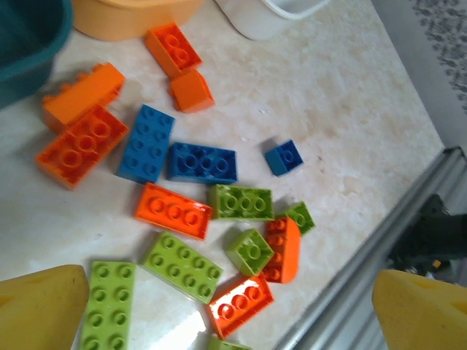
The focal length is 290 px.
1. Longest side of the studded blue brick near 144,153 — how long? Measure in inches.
I'd say 2.6 in.
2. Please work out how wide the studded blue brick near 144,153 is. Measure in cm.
3.3 cm, roughly.
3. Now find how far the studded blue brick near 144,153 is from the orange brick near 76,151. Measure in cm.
That's roughly 5.0 cm.
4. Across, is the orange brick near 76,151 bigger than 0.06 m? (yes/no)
No
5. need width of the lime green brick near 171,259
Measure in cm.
Something like 3.1 cm.
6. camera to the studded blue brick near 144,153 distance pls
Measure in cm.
Maybe 23.8 cm.
